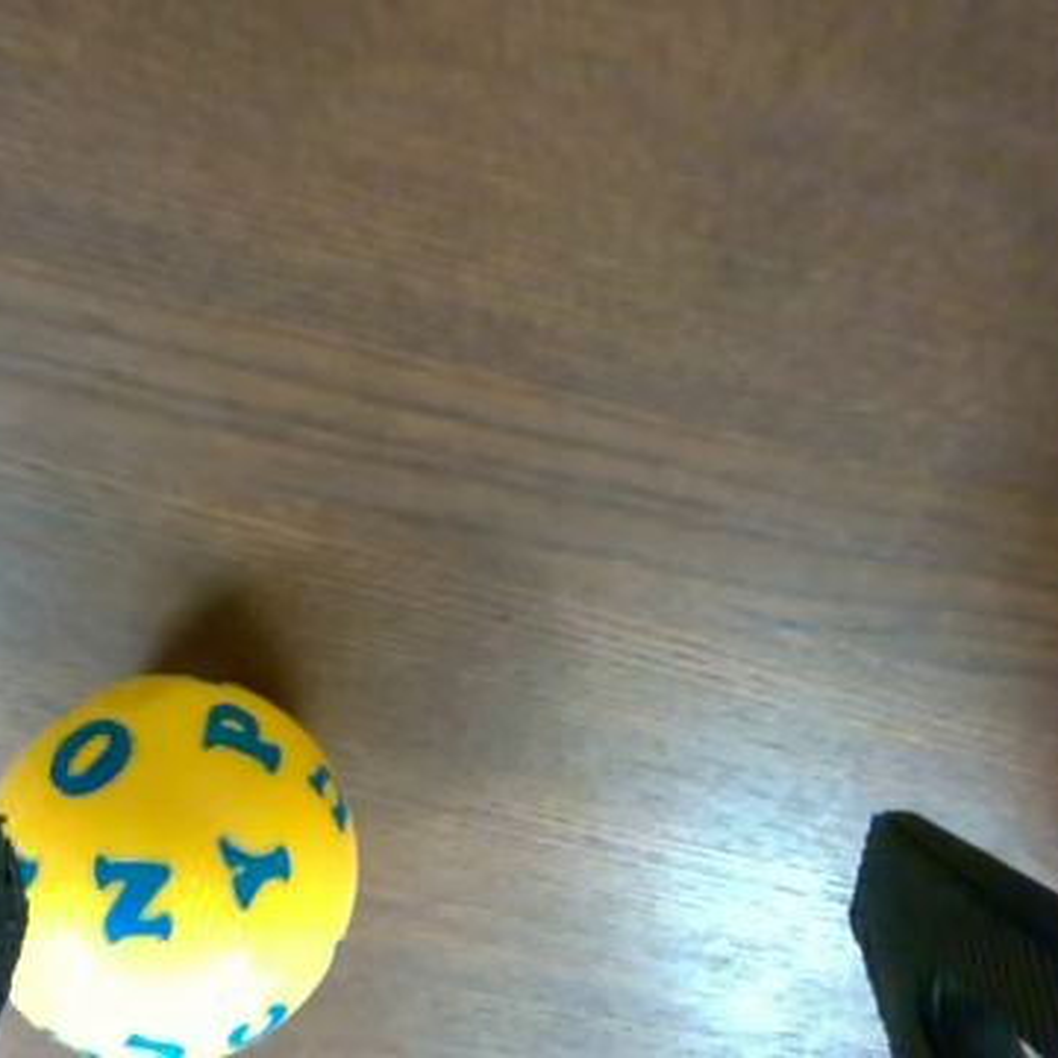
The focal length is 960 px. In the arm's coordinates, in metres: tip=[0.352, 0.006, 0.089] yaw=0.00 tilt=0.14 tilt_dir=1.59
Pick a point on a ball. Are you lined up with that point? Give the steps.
Ball: pixel (166, 797)
Where the gripper would land: (445, 547)
Offset right in the image ≈ -0.043 m
Offset up in the image ≈ -0.024 m
Image right, in the arm's axes = (cos(yaw), sin(yaw)) = (cos(0.00), sin(0.00)) = (1.000, 0.000)
Image up, in the arm's axes = (-sin(yaw), cos(yaw)) = (0.000, 1.000)
Move = offset right × image right + offset up × image up = -0.043 × (1.000, 0.000) + (-0.024) × (0.000, 1.000) = (-0.043, -0.024) m
Goal = tip + move = (0.352, 0.006) + (-0.043, -0.024) = (0.309, -0.018) m
Distance to move = √((-0.043)² + (-0.024)²) = 0.049 m
Lined up (within 0.02 m)? 0.049 ≥ 0.02, so no
